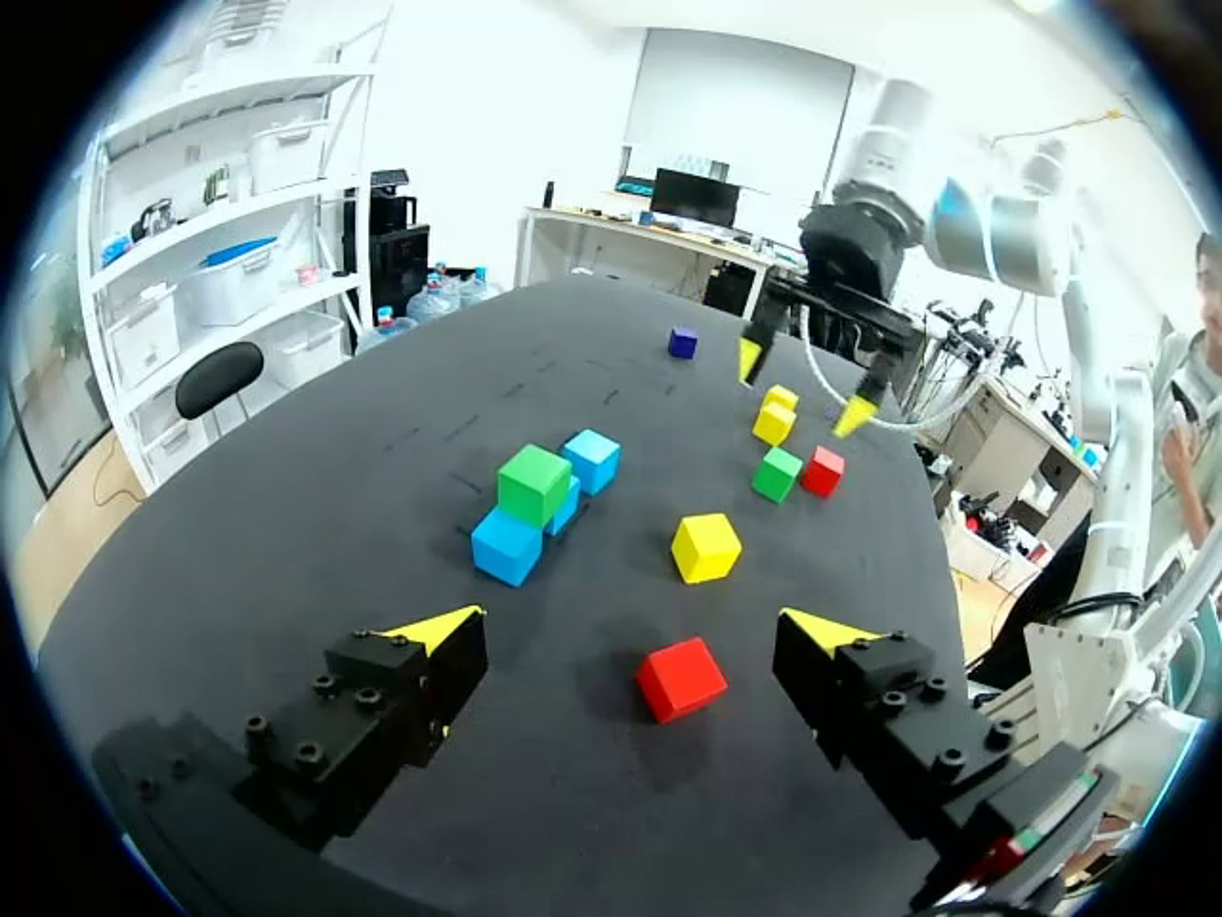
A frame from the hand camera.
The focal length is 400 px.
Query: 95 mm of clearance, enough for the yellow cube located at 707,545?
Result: Yes.
